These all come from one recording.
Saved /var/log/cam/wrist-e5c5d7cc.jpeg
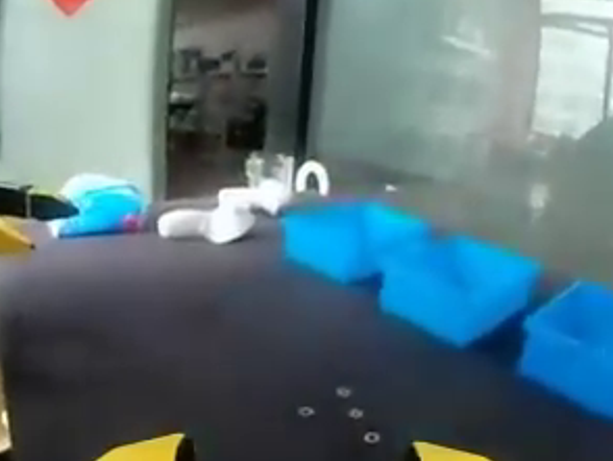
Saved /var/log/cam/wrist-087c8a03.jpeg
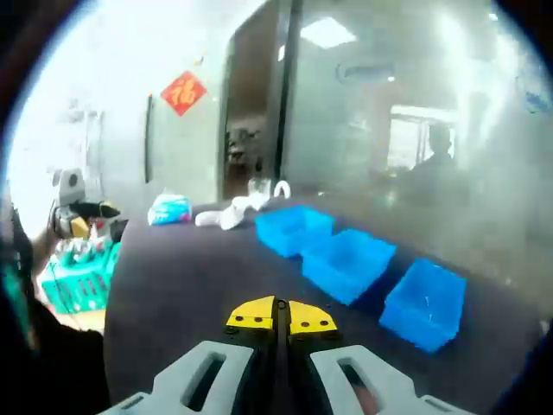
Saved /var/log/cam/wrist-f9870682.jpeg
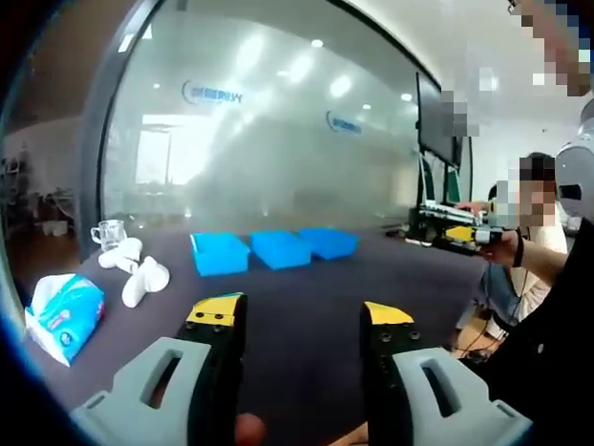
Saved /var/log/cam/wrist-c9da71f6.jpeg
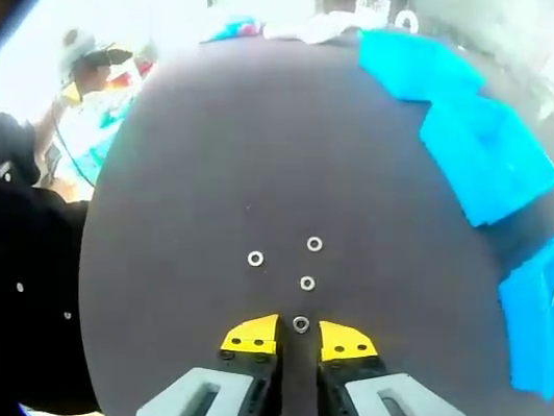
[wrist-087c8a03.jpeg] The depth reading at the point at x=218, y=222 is 47.9 cm.
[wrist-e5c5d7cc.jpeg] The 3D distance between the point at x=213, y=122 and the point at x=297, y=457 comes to 145.4 cm.
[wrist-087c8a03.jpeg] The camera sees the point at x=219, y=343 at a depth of 5.8 cm.
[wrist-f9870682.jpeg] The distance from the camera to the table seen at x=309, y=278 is 46.5 cm.
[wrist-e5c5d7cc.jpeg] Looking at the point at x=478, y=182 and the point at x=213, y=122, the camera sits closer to the point at x=478, y=182.
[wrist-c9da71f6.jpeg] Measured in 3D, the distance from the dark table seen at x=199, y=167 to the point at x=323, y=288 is 13.8 cm.
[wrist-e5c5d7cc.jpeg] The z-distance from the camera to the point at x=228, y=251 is 57.5 cm.
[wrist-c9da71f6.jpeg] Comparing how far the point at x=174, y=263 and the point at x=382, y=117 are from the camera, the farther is the point at x=382, y=117.
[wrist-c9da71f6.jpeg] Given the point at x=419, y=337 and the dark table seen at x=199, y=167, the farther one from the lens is the dark table seen at x=199, y=167.
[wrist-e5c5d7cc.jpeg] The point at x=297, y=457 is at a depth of 24.5 cm.
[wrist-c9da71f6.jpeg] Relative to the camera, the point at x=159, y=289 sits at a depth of 13.5 cm.
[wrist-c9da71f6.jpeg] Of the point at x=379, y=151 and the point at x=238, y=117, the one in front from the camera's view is the point at x=379, y=151.
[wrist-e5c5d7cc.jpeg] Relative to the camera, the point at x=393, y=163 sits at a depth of 86.7 cm.
